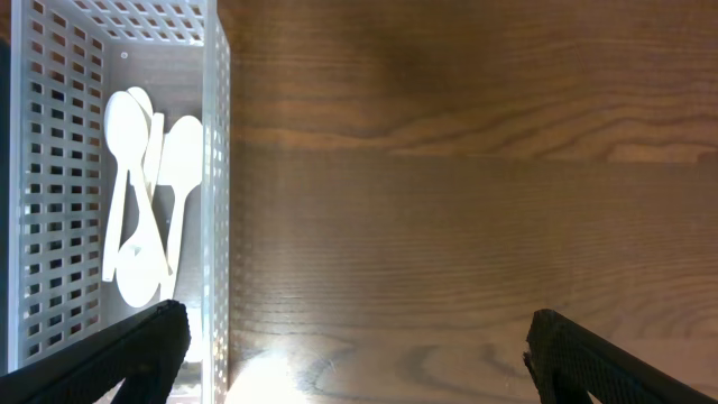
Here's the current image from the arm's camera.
- Suppose the image is cut in two down the middle and only the right piece is saved. Is the part of the white basket near (95, 46) in the saved piece?
- no
- From the camera's view, does the white spoon near (181, 168) add to the count of things on the gripper's right side?
- no
